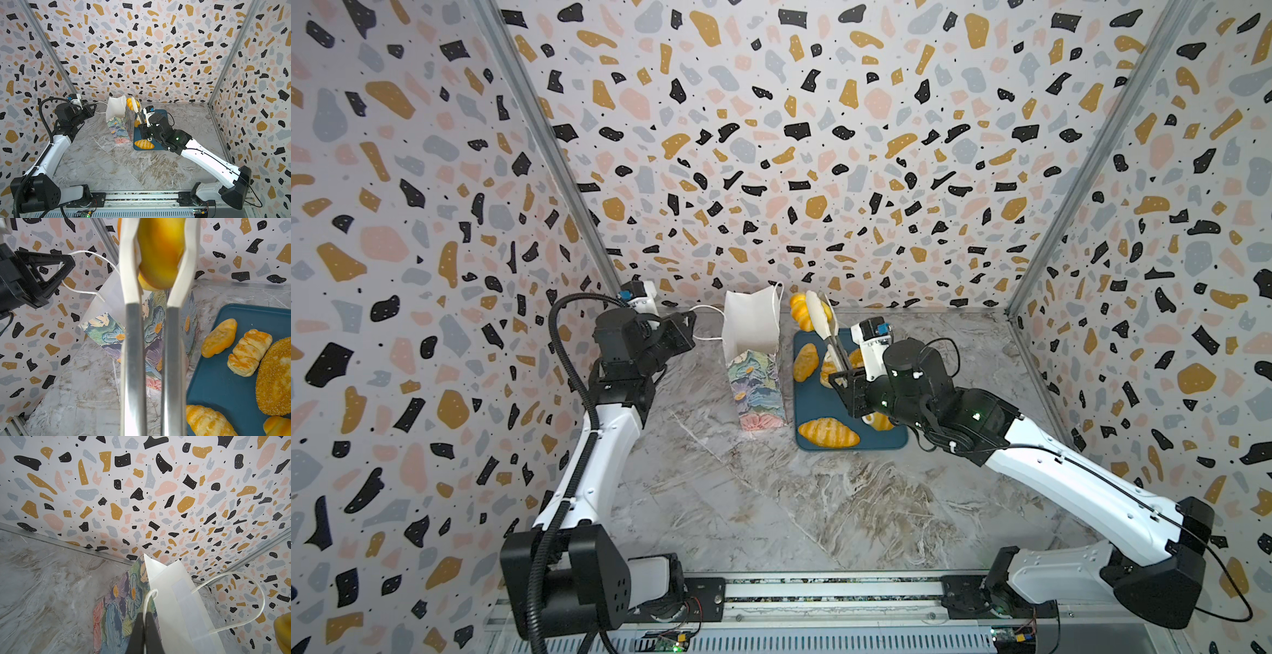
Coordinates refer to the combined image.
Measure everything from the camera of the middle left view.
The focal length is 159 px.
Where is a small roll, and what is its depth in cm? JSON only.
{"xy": [220, 337], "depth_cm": 40.2}
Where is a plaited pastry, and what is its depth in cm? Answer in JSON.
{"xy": [249, 351], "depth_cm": 35.5}
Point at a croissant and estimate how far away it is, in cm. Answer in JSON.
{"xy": [215, 433], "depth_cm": 30.1}
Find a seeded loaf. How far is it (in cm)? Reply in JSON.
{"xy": [290, 376], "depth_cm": 29.4}
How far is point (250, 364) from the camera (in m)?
0.34
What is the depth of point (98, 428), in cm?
44.5
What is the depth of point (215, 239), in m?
0.49
